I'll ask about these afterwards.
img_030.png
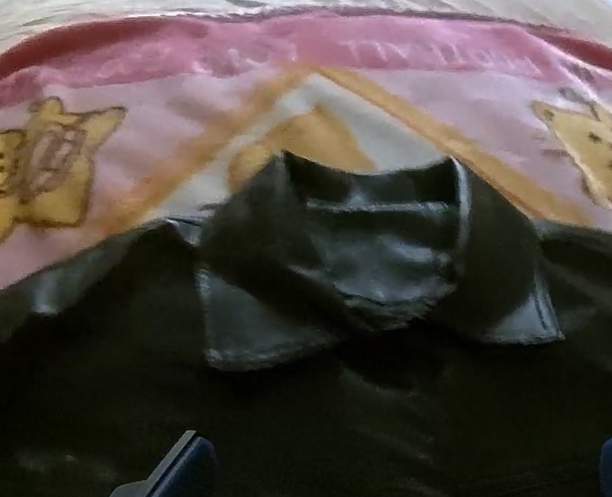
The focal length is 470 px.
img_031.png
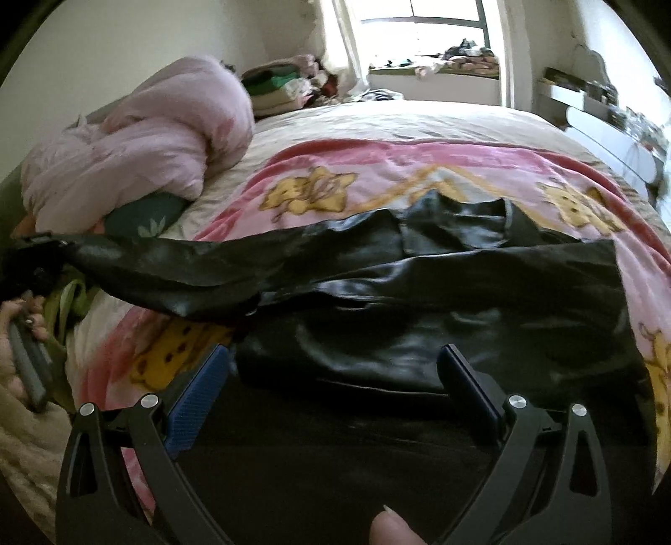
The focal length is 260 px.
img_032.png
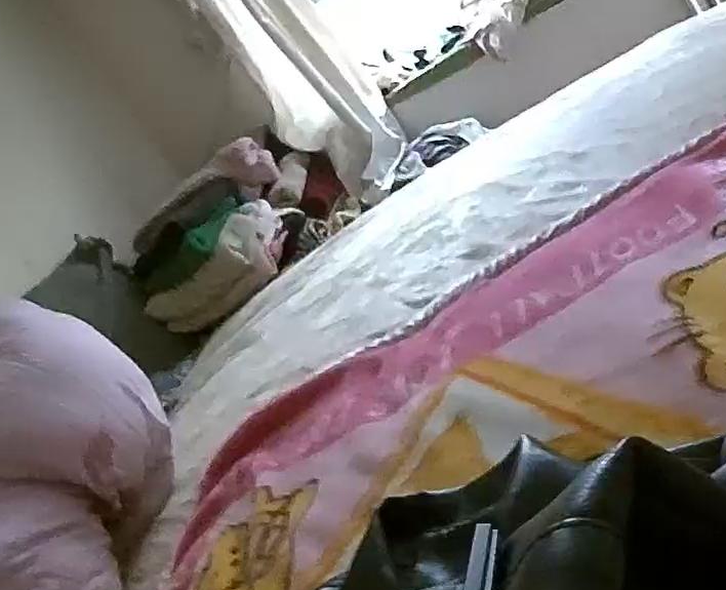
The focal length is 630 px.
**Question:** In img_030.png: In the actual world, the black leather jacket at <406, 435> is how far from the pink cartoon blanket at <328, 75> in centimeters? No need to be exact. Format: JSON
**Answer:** {"result_cm": 36}

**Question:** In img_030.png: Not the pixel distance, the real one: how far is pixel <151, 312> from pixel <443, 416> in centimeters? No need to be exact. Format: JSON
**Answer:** {"result_cm": 16}

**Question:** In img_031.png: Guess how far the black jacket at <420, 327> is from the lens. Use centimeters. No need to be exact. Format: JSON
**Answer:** {"result_cm": 23}

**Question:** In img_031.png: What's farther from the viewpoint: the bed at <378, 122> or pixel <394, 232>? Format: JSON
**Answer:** {"result": "bed at <378, 122>"}

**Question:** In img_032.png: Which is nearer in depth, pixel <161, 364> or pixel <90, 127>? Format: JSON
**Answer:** {"result": "pixel <161, 364>"}

